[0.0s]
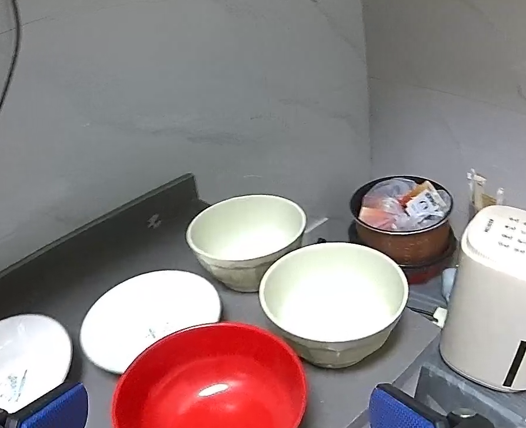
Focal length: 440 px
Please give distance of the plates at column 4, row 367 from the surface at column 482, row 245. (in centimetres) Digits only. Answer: 67.3
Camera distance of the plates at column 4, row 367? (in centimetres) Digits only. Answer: 45.5
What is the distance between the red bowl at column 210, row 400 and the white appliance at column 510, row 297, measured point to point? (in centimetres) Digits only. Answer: 43.6
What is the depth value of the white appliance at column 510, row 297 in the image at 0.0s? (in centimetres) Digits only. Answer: 53.7
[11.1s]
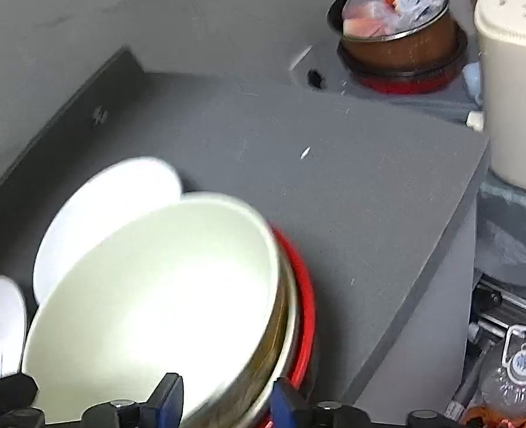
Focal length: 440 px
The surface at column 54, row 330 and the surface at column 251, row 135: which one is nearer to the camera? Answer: surface at column 54, row 330
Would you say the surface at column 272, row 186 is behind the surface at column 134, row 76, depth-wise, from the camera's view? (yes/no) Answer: No
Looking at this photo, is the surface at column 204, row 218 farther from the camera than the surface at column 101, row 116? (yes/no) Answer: No
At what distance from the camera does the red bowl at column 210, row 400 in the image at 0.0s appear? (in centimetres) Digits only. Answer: 37.7
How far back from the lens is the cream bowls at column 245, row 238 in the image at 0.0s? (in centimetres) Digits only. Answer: 60.7
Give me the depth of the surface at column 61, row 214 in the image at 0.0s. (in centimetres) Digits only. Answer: 62.8
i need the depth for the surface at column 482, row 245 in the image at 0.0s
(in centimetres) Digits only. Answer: 57.5
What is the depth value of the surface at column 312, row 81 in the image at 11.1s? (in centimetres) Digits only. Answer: 89.4
